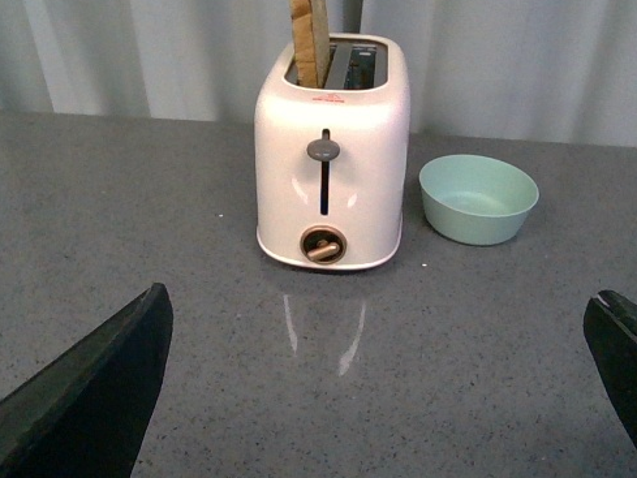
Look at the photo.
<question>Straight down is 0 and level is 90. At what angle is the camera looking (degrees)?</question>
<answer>54 deg.</answer>
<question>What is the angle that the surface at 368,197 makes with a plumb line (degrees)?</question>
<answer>2 deg.</answer>
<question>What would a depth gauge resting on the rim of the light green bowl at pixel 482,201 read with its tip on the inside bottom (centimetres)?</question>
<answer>4.3 cm.</answer>
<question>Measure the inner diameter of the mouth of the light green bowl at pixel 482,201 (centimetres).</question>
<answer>12.1 cm.</answer>
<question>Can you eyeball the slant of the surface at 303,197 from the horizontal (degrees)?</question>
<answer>90 deg.</answer>
